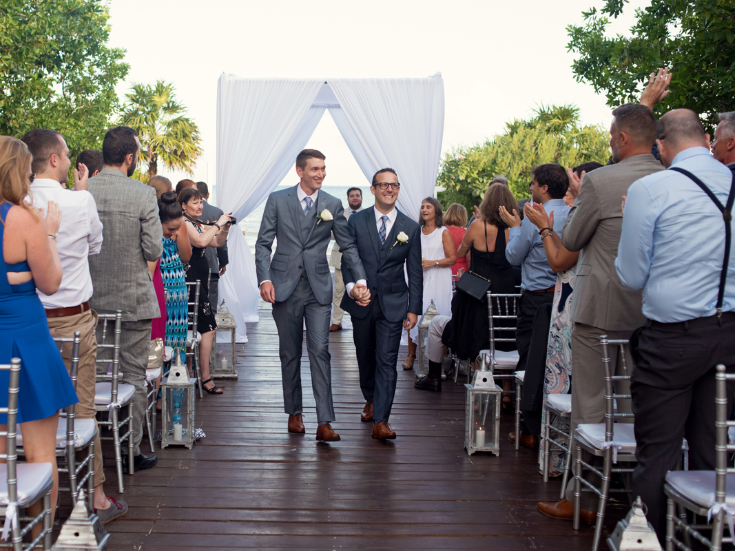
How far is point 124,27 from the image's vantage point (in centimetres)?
2542

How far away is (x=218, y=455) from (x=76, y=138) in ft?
52.7

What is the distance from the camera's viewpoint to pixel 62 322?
2.75 metres

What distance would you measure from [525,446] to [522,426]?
0.44ft

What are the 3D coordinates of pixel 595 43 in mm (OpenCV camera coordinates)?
(5441, -5531, 15382)

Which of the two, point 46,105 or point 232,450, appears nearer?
point 232,450

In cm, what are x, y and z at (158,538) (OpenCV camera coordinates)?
(-89, 113, 276)

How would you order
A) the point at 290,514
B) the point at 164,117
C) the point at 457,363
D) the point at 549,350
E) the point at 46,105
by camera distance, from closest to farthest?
the point at 290,514
the point at 549,350
the point at 457,363
the point at 46,105
the point at 164,117

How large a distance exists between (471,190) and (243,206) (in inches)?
711

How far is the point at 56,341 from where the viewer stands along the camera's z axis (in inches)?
106

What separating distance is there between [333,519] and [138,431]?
1.33 m

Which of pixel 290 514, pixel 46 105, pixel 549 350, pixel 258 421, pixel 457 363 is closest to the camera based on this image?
pixel 290 514

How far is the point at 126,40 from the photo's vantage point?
1029 inches

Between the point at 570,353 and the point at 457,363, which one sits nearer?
the point at 570,353

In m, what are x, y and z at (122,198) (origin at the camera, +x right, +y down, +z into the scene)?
(-1.26, -0.40, 3.32)

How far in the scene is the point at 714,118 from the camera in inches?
201

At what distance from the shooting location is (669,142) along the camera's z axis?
2434mm

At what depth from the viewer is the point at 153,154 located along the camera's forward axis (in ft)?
92.0

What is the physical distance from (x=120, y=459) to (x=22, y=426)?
1.05 meters

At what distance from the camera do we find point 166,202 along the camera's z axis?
421cm

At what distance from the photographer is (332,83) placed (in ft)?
23.0

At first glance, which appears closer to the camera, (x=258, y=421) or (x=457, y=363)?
(x=258, y=421)

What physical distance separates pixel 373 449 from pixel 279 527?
124 centimetres
